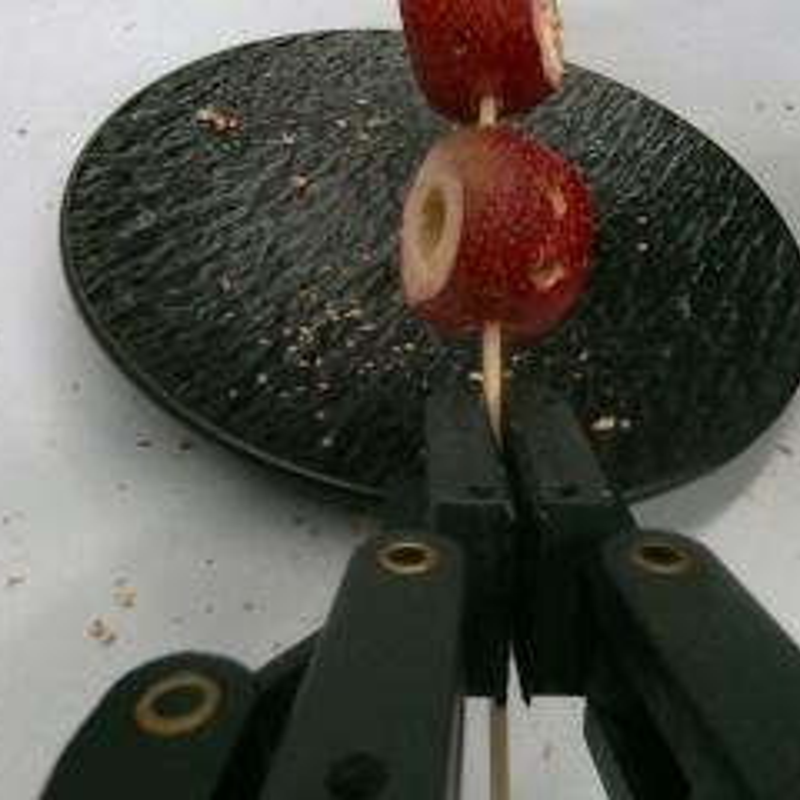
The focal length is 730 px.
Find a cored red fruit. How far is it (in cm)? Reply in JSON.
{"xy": [498, 211], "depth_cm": 9.1}
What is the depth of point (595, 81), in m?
0.270
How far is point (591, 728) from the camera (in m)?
0.078
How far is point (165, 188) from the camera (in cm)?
20.6
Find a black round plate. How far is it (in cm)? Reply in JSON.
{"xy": [228, 225], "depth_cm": 20.5}
